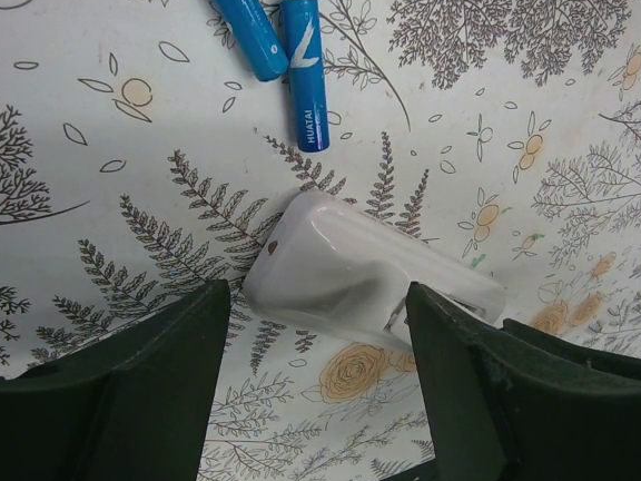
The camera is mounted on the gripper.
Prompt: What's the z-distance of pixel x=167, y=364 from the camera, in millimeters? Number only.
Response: 92

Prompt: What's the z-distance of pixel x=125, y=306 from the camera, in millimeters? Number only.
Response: 143

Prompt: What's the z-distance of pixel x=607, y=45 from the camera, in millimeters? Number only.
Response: 181

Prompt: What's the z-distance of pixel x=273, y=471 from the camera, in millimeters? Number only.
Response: 228

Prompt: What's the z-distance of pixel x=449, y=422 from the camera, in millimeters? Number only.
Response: 101

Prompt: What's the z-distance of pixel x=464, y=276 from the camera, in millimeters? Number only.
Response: 188

